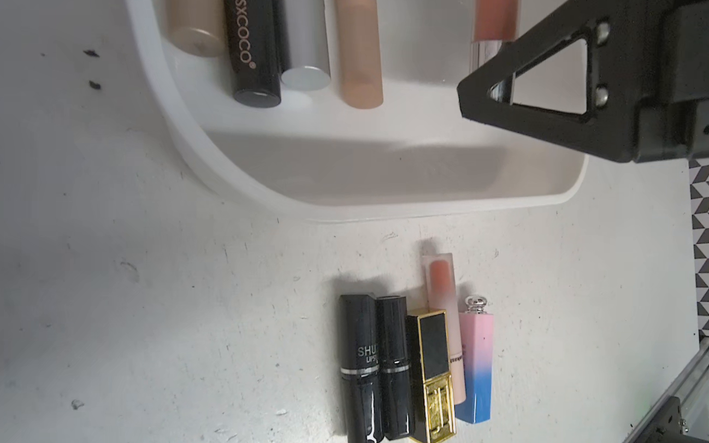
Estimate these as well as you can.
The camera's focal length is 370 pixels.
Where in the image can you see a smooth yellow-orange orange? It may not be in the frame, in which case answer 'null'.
null
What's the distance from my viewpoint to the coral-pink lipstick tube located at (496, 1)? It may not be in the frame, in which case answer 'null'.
17.4 cm
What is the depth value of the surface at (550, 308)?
31.3 cm
